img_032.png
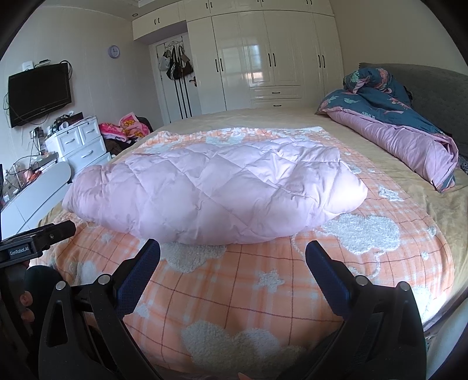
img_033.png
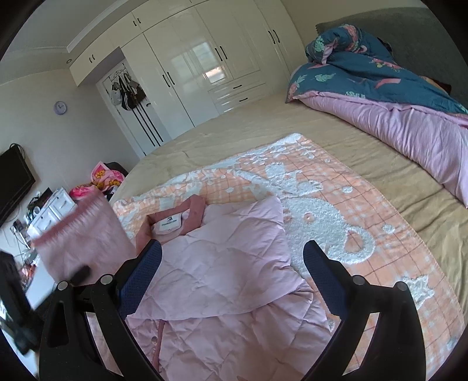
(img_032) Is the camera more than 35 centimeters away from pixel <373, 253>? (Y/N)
N.

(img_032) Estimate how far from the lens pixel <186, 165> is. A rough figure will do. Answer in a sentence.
I'd say 30 centimeters.

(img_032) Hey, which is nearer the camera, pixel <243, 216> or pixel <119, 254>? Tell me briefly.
pixel <243, 216>

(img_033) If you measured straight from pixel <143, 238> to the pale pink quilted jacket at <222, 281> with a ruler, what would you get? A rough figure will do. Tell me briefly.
Approximately 30 centimeters.

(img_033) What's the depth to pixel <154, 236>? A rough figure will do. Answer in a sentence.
It's about 45 centimeters away.

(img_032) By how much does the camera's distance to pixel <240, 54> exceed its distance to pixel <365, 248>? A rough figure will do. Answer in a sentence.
I'd say 188 centimeters.

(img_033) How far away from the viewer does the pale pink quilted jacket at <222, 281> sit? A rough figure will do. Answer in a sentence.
Its depth is about 25 centimeters.

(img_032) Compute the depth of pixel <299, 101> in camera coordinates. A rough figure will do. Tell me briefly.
Around 239 centimeters.

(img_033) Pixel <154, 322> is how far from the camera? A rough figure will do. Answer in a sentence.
Its depth is about 24 centimeters.

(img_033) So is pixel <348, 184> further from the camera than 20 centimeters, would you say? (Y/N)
Y.

